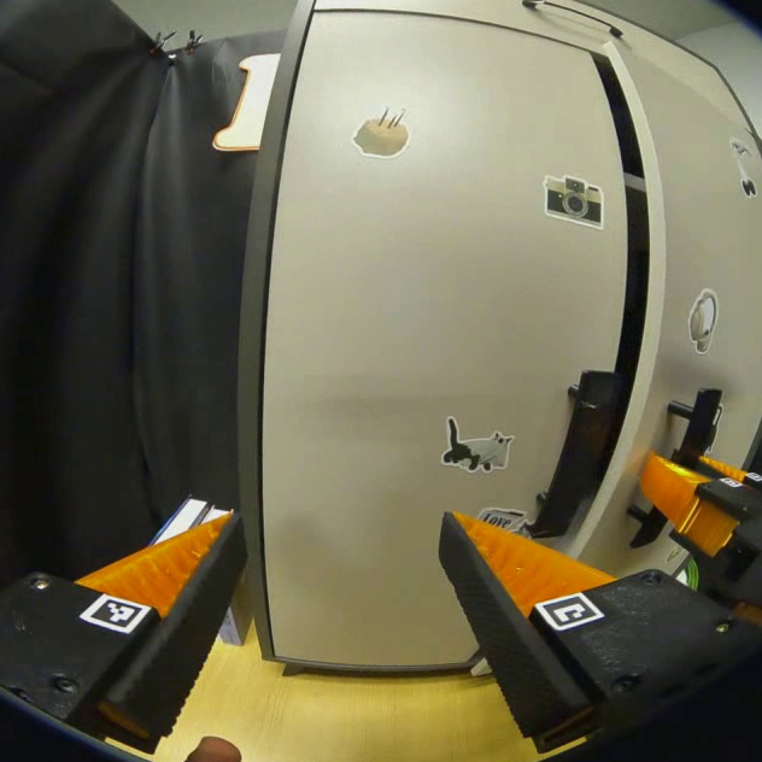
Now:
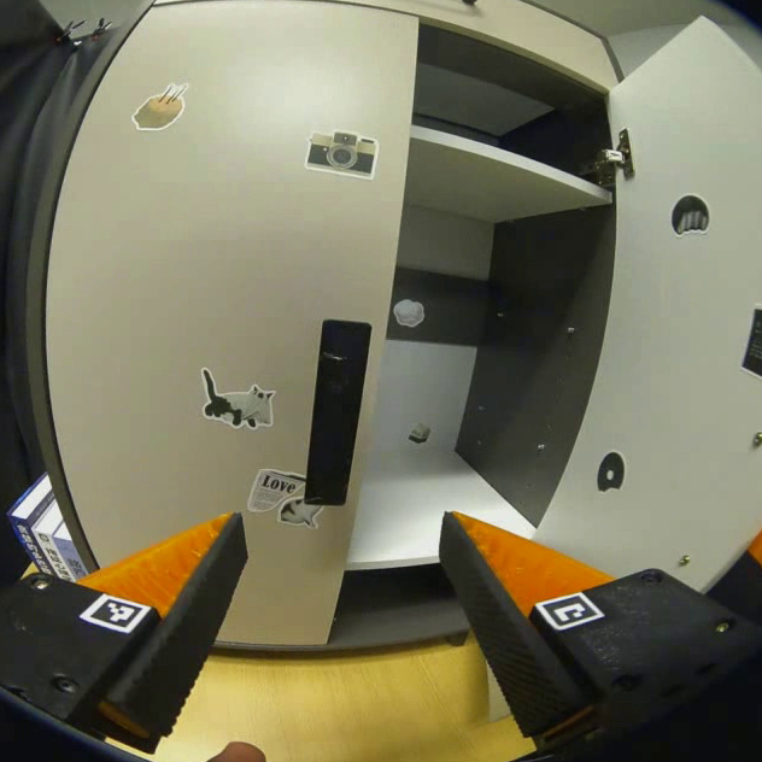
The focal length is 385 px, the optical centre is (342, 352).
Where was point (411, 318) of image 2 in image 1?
hidden
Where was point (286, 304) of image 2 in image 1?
[529, 349]
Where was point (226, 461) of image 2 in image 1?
[455, 502]
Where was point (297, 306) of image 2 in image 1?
[539, 352]
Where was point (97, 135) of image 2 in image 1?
[309, 155]
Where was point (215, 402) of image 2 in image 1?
[455, 449]
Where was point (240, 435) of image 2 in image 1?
[474, 478]
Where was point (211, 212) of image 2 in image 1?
[461, 254]
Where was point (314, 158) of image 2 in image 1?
[552, 204]
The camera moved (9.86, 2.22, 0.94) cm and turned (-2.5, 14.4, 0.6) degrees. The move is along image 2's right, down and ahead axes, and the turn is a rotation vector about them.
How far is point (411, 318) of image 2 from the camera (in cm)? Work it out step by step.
Match in image 1: hidden, so can't triangulate
Depth by eye: about 55.0 cm
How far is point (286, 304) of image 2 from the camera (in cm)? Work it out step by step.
Match in image 1: (529, 349)
Lens distortion: too large to triangulate
Depth by eye: about 24.1 cm
